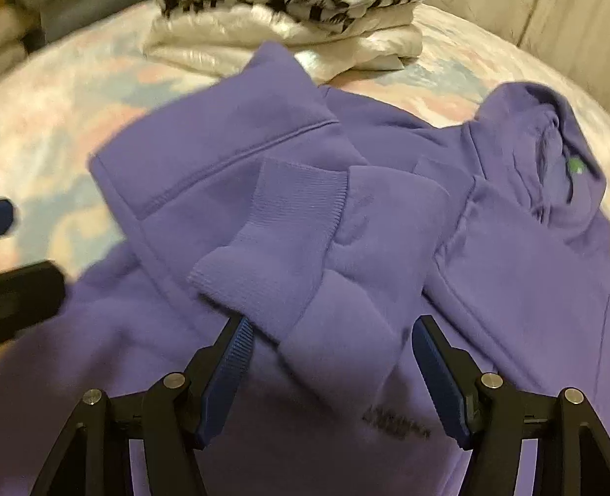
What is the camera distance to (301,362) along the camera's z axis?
12.2cm

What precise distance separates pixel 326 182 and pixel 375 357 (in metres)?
0.087

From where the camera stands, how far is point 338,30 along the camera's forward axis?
0.246 meters

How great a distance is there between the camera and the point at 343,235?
5.65 inches

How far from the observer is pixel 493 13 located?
0.762 meters

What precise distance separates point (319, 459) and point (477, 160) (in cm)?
26.9

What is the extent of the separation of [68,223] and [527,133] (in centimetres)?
44.9

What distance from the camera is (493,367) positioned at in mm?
158

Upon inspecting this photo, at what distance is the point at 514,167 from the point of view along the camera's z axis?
0.248 meters

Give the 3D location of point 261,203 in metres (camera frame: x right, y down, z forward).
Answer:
(-0.022, -0.022, 0.152)

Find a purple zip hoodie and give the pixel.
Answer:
(541,283)

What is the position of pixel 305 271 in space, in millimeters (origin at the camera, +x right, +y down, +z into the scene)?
(0, 11, 137)

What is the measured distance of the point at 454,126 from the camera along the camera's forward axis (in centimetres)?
25.4

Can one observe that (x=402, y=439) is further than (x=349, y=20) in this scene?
No

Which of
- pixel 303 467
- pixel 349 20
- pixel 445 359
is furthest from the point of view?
pixel 349 20

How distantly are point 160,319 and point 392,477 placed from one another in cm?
14.0

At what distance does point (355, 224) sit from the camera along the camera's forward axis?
14.5 centimetres
